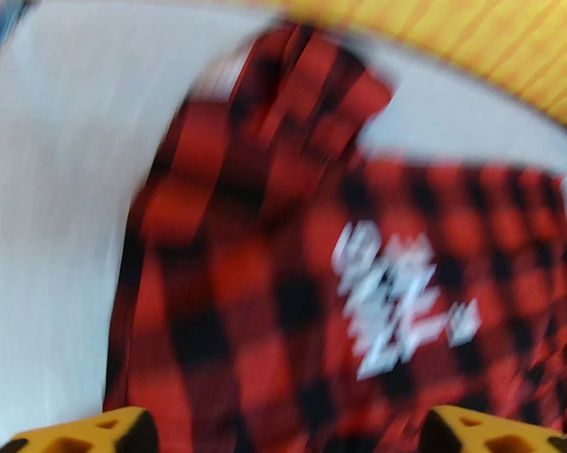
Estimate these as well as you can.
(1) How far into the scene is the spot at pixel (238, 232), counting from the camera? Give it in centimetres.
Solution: 27.6
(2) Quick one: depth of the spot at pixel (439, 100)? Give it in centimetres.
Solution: 40.1
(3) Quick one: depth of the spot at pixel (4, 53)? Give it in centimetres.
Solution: 27.2
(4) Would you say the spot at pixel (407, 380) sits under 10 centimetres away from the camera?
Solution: no
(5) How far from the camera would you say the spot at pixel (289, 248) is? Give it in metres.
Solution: 0.281
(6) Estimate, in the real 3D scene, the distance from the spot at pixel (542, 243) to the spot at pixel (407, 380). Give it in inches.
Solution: 10.1
